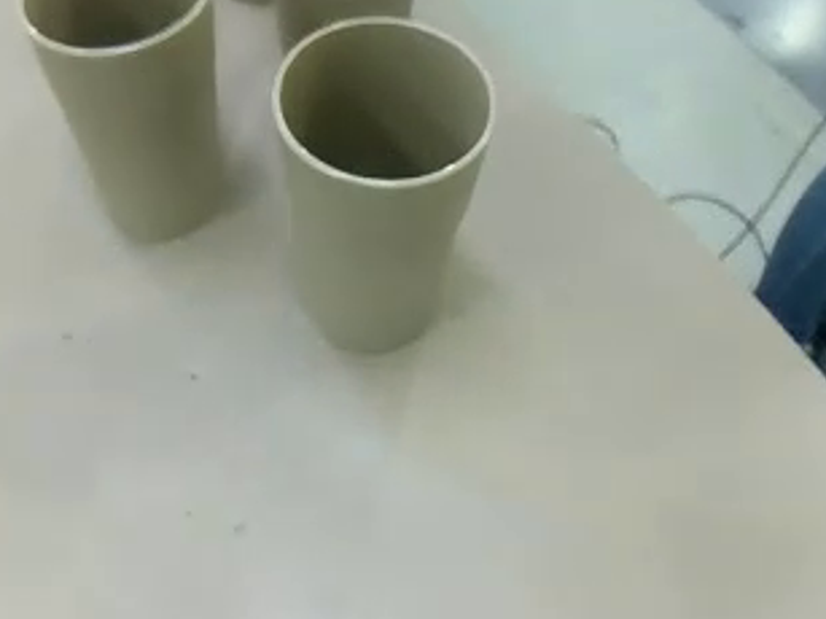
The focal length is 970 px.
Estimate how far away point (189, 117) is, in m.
0.440
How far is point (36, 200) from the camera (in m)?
0.537
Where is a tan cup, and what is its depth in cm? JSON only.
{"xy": [383, 106], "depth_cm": 42.3}
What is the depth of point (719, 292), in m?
0.505
